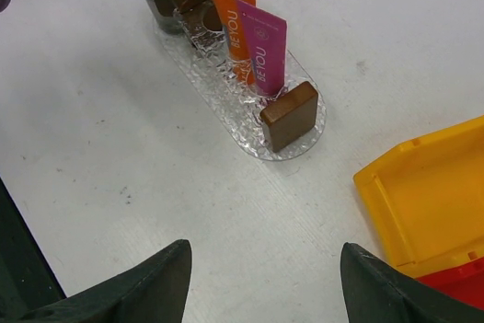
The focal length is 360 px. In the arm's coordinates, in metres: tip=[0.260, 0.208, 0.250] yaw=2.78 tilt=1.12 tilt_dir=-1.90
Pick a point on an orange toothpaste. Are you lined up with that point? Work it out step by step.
Orange toothpaste: at (237, 50)
Where the gripper would land if lowered straight down: (282, 280)
Error right in the image ≈ -0.040 m
Error up in the image ≈ 0.221 m
Image right, in the arm's axes = (cos(yaw), sin(yaw)) = (cos(2.78), sin(2.78)) = (-0.935, 0.354)
Image up, in the arm's axes = (-sin(yaw), cos(yaw)) = (-0.354, -0.935)
Move = error right × image right + error up × image up = -0.040 × (-0.935, 0.354) + 0.221 × (-0.354, -0.935) = (-0.041, -0.221) m
Target = tip + move = (0.260, 0.208) + (-0.041, -0.221) = (0.219, -0.013) m
Distance to move = √((-0.041)² + (-0.221)²) = 0.225 m
Lined up (within 0.02 m)? 0.225 ≥ 0.02, so no
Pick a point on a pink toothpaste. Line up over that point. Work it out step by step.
Pink toothpaste: at (266, 29)
Where the gripper would land if lowered straight down: (282, 280)
Error right in the image ≈ -0.007 m
Error up in the image ≈ 0.188 m
Image right, in the arm's axes = (cos(yaw), sin(yaw)) = (cos(2.78), sin(2.78)) = (-0.935, 0.354)
Image up, in the arm's axes = (-sin(yaw), cos(yaw)) = (-0.354, -0.935)
Move = error right × image right + error up × image up = -0.007 × (-0.935, 0.354) + 0.188 × (-0.354, -0.935) = (-0.060, -0.178) m
Target = tip + move = (0.260, 0.208) + (-0.060, -0.178) = (0.200, 0.030) m
Distance to move = √((-0.060)² + (-0.178)²) = 0.188 m
Lined up before the move (within 0.02 m)? 0.188 ≥ 0.02, so no
